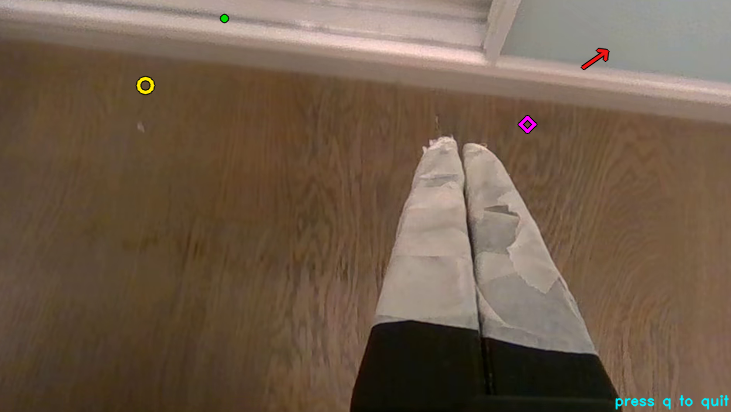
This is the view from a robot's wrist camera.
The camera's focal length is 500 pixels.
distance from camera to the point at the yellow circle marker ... 720 mm
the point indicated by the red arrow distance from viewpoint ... 579 mm
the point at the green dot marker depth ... 663 mm
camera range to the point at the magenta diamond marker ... 683 mm
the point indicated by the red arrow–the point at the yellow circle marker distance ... 619 mm
